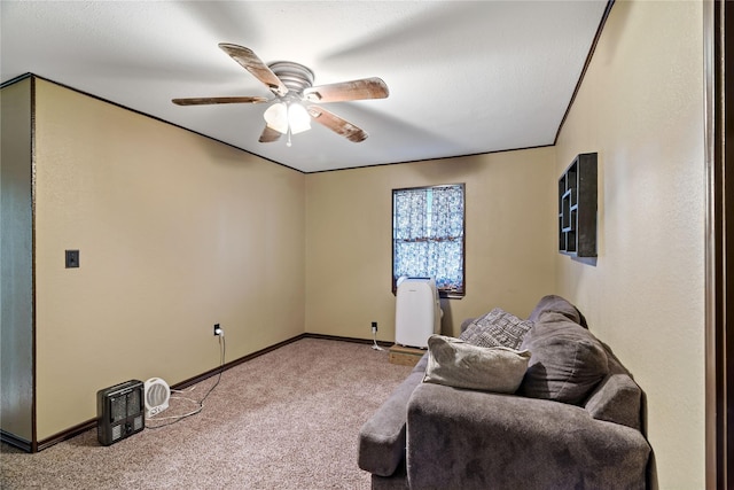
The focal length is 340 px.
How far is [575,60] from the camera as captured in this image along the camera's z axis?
78.1 inches

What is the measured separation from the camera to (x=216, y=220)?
3.41m

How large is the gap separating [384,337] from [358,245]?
1.24 m

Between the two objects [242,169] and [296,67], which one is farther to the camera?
[242,169]

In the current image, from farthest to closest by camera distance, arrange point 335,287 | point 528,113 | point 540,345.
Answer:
point 335,287 > point 528,113 > point 540,345

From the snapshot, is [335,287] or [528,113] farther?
[335,287]

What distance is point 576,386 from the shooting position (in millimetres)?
1371

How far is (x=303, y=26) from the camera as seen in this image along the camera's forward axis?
169 cm

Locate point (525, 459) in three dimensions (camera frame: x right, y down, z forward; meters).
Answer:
(0.58, 0.78, 1.25)

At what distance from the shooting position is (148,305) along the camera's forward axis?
2.79 metres

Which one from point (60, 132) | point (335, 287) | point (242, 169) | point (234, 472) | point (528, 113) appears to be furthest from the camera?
point (335, 287)

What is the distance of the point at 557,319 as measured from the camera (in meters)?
1.91

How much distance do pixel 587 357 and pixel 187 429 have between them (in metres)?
2.46

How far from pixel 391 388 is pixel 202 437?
5.00 ft

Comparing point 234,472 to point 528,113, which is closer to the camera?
point 234,472

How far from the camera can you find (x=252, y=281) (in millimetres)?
3887

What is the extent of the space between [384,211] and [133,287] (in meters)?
2.78

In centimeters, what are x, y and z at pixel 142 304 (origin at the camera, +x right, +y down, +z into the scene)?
(-179, 48, 275)

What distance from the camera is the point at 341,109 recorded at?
2.68 meters

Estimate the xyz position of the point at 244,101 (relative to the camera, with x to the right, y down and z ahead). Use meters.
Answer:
(-0.73, -0.85, 2.05)

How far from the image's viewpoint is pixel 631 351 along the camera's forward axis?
132 centimetres

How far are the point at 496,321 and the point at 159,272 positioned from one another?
2732 millimetres

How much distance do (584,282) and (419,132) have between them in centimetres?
188
